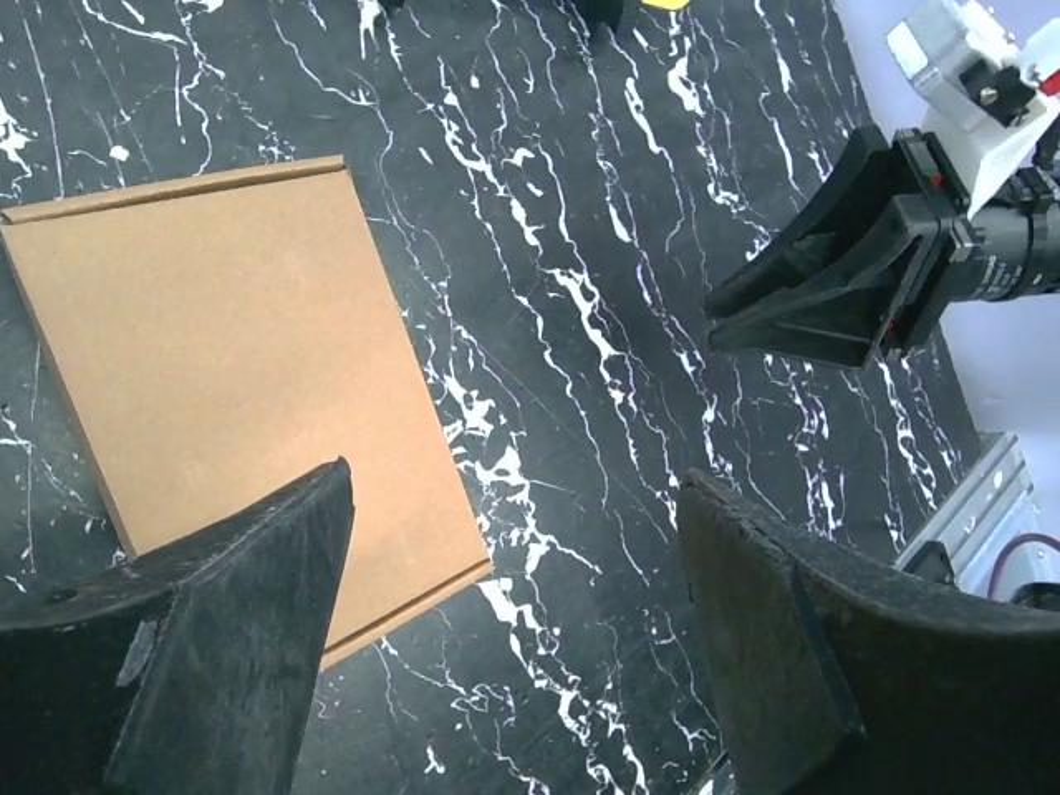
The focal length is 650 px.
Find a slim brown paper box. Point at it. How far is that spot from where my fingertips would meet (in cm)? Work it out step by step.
Where the fingertips would meet: pixel (509, 484), depth ≈ 14.9 cm
Slim brown paper box: pixel (216, 313), depth ≈ 25.5 cm
Ahead = object depth - fingertip depth = 25.5 - 14.9 = 10.6 cm
Right of the fingertips ≈ -11.7 cm
Down from the fingertips ≈ -5.4 cm
Total distance = sqrt(ahead^2 + right^2 + down^2) = sqrt(10.6^2 + (-11.7)^2 + (-5.4)^2) = 16.7 cm
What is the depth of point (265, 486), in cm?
25.9
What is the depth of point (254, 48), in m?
0.303
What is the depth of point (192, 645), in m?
0.079
